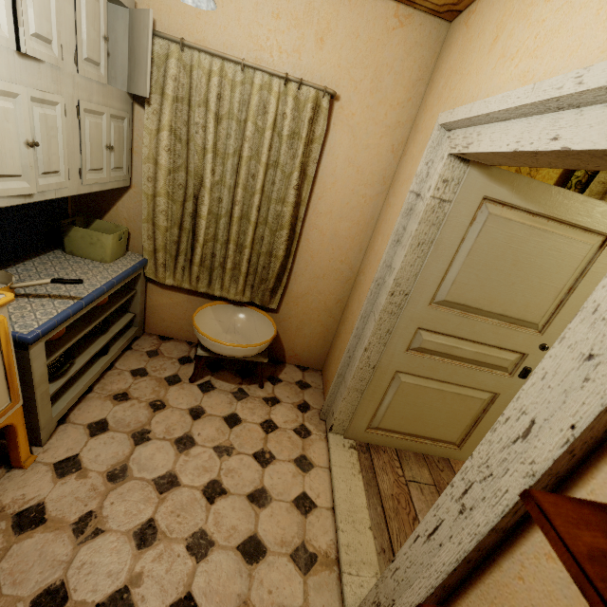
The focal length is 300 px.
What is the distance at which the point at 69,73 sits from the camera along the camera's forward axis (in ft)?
5.04

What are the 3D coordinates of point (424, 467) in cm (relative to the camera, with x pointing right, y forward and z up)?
(97, 243, -131)

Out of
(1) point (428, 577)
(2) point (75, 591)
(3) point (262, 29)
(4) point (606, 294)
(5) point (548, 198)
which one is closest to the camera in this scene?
(4) point (606, 294)

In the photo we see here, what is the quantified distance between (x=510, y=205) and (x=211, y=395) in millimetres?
2444

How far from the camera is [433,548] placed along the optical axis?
39.7 inches

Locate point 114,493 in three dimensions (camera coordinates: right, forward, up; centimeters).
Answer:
(-105, 169, -106)

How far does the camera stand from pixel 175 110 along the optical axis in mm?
2100

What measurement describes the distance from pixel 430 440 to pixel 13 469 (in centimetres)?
275

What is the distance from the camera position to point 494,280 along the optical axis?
72.7 inches

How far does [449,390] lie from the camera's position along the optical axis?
2.22 meters

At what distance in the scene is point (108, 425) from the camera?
6.66ft

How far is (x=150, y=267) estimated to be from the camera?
2.59 meters

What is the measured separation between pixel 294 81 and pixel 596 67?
170 cm

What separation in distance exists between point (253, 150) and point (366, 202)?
96 cm

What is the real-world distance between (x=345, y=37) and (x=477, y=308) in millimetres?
1982

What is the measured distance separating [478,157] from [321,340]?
203cm

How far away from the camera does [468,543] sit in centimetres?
82

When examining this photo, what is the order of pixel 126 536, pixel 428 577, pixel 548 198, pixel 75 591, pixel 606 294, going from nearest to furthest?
pixel 606 294 → pixel 428 577 → pixel 75 591 → pixel 126 536 → pixel 548 198

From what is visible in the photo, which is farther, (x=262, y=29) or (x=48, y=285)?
(x=262, y=29)

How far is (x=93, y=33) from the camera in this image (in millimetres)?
1614

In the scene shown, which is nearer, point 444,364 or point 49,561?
point 49,561

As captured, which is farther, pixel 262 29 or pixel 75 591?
pixel 262 29

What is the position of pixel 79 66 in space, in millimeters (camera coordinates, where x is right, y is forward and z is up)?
(-1166, 1577, 1230)
